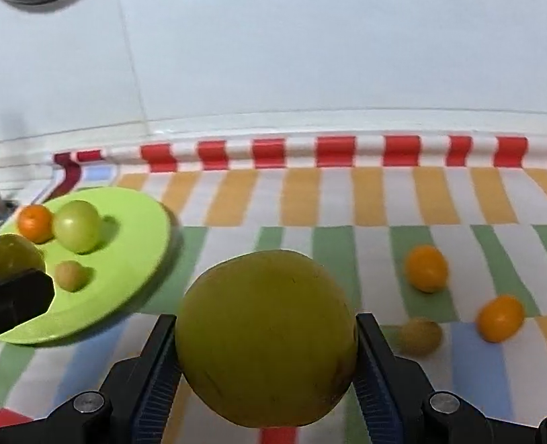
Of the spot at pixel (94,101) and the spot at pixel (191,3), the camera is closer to the spot at pixel (191,3).
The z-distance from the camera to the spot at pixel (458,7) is 36.0 cm.
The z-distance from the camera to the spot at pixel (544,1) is 33.3 cm.
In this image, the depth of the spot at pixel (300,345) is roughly 9.1 cm.
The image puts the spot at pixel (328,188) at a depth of 43.2 cm.
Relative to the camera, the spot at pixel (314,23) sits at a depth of 39.4 cm.
